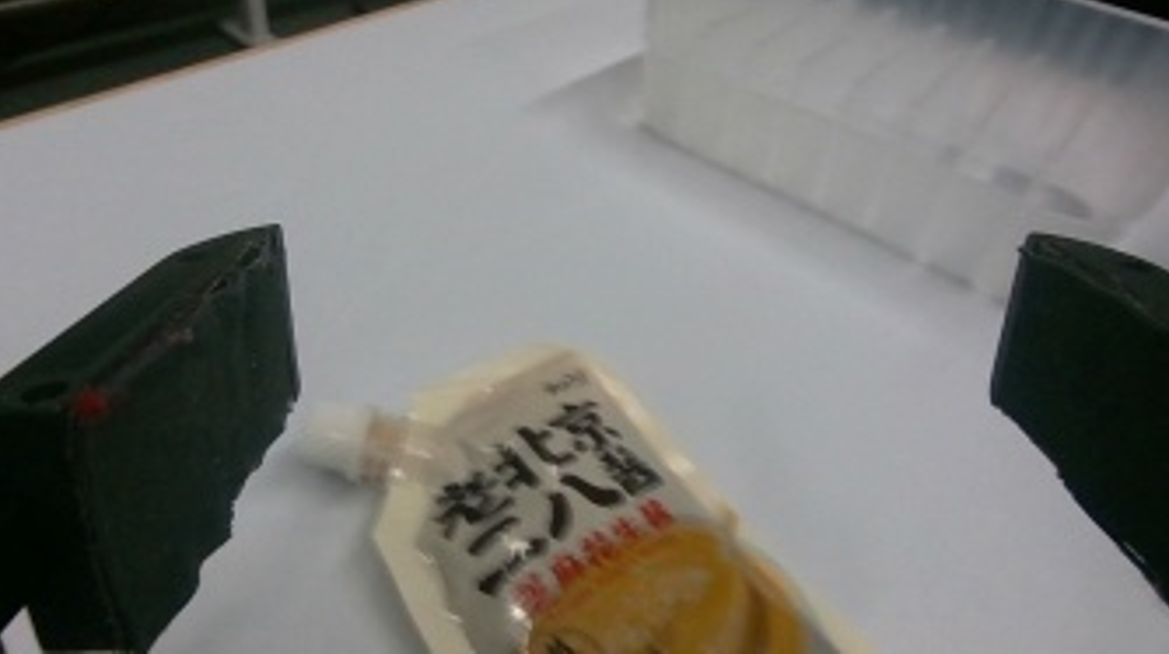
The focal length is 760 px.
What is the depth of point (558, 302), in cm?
28.8
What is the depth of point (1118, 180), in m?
0.300
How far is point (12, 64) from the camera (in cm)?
160.9
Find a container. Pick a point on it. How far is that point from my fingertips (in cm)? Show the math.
Where the fingertips would meet: at (638, 285), depth ≈ 11.4 cm
Container: at (957, 103), depth ≈ 31.8 cm
Ahead = object depth − fingertip depth = 31.8 − 11.4 = 20.4 cm
Right of the fingertips ≈ 15.1 cm
Down from the fingertips ≈ -6.3 cm
Straight-line distance = √(ahead² + right² + down²) = √(20.4² + 15.1² + (-6.3)²) = 26.2 cm
